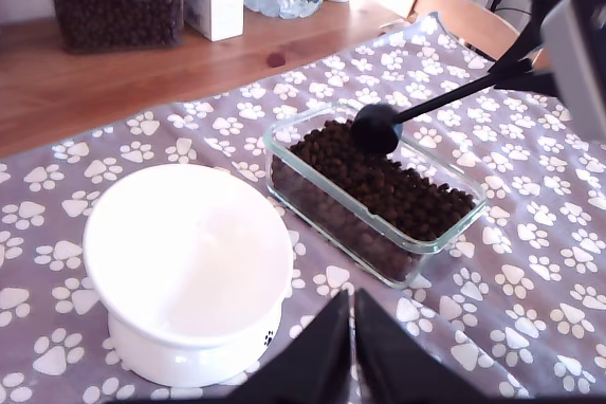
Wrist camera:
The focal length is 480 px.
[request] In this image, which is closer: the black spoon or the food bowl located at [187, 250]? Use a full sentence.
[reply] Of the food bowl located at [187, 250] and the black spoon, the one nearer the lens is the food bowl.
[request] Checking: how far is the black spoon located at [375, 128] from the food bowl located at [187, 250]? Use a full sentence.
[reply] The straight-line distance between the black spoon located at [375, 128] and the food bowl located at [187, 250] is 19.2 centimetres.
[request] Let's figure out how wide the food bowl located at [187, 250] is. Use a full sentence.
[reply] Side to side, the width of the food bowl located at [187, 250] is about 12.5 centimetres.
